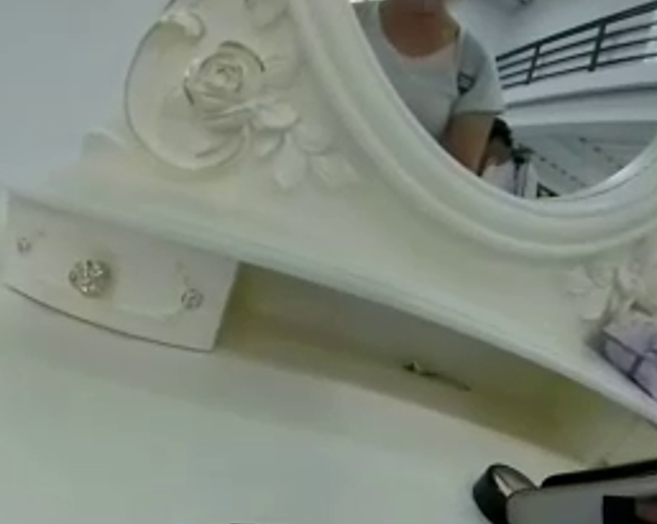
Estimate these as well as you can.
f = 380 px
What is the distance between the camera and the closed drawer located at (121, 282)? approx. 0.221 m
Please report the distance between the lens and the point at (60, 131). approx. 0.307 m
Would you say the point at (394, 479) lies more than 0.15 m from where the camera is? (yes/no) yes
